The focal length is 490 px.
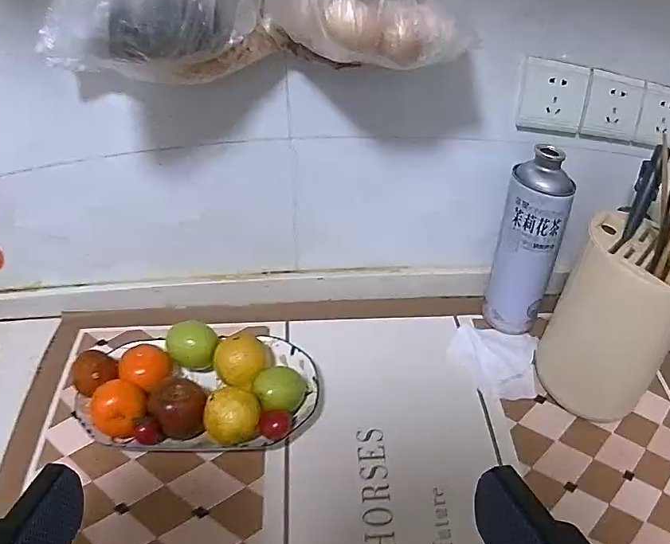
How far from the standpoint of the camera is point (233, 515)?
16.74 inches

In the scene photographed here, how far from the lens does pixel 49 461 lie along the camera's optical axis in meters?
0.454

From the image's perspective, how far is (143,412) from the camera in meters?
0.469

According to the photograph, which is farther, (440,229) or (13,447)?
(440,229)

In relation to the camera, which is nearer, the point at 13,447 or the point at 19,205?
the point at 13,447

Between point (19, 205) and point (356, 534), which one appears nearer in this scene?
point (356, 534)

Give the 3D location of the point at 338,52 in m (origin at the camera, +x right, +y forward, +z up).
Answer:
(0.007, 0.405, 0.193)

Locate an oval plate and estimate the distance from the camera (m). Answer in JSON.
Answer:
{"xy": [313, 375], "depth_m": 0.539}

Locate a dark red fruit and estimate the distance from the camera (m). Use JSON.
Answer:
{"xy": [178, 407], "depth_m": 0.456}

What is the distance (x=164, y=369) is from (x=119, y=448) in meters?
0.103

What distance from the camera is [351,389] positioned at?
1.832ft

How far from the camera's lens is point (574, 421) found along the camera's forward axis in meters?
0.522

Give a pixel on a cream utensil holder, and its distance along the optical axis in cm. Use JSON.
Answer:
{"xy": [620, 339], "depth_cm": 45.2}

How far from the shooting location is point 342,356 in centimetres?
59.9

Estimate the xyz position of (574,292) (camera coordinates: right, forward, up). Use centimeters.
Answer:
(26.6, 50.4, -1.6)

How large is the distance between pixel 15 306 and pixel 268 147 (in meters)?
0.448

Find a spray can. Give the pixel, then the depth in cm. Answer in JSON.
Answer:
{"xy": [530, 240], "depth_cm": 55.2}

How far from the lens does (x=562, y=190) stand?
20.41 inches

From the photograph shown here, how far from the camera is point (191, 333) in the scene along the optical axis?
533 millimetres

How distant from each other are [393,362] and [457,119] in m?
0.300

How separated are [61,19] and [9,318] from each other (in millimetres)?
517
